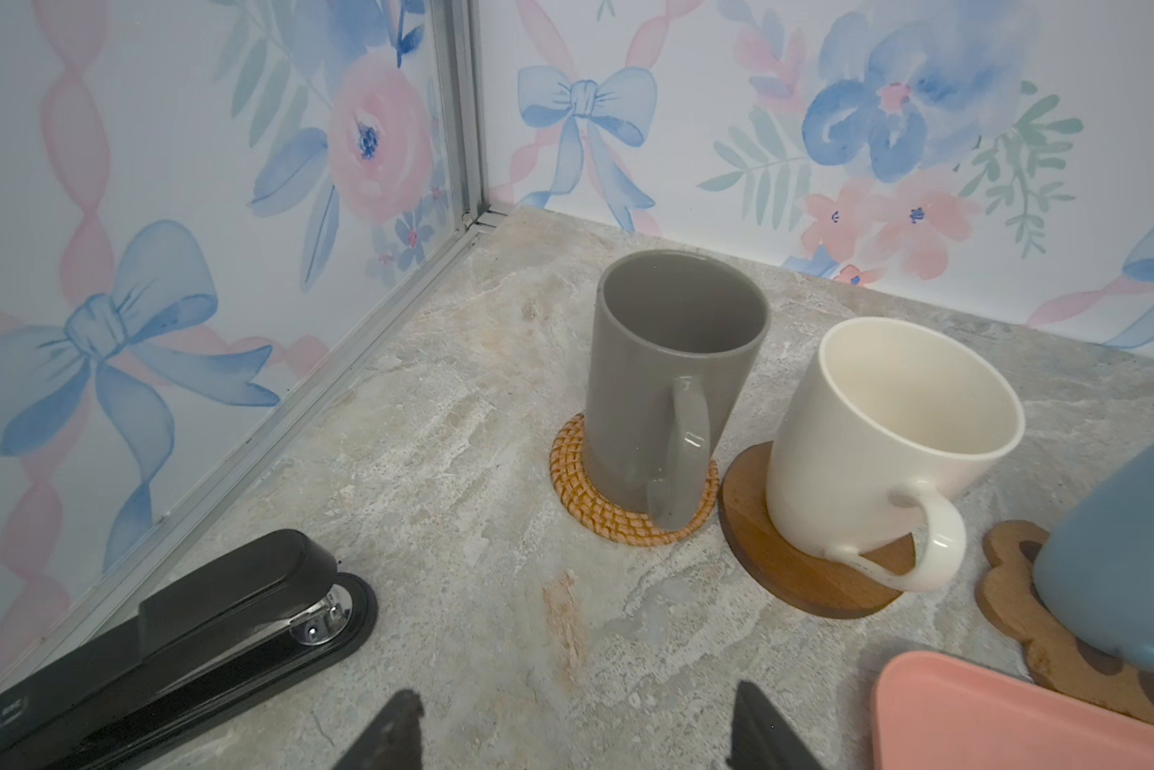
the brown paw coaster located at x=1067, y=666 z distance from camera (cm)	24
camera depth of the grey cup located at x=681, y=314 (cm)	25
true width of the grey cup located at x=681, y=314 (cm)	7
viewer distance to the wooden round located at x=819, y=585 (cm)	25
